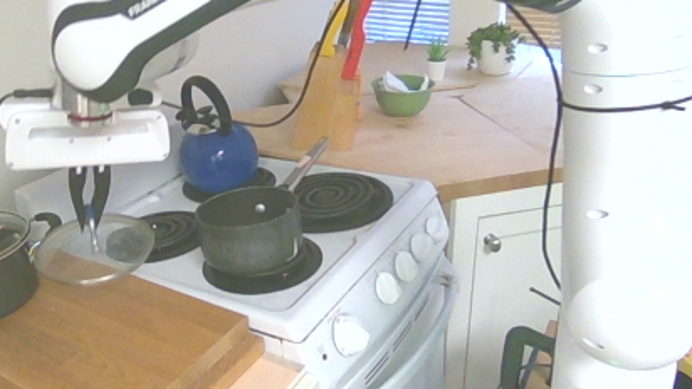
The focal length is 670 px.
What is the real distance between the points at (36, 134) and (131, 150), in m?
0.116
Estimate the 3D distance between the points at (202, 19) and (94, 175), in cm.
32.4
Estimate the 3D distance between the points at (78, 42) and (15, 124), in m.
0.199
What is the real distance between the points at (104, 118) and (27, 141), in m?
0.095
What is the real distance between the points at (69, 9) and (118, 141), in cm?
22.0
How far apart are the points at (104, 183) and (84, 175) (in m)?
0.028
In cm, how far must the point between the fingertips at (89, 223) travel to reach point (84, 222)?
1.6
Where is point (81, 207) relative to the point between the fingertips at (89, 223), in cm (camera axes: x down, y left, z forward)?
-2.3, 0.4, -2.6
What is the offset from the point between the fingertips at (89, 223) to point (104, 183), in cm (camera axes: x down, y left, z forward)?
-5.4, -2.7, -3.0
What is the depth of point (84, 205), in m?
0.868
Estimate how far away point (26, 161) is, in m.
0.812
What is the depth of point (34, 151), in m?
0.810
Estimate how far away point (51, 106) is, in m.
0.800
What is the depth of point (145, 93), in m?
0.807
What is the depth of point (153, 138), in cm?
85.1
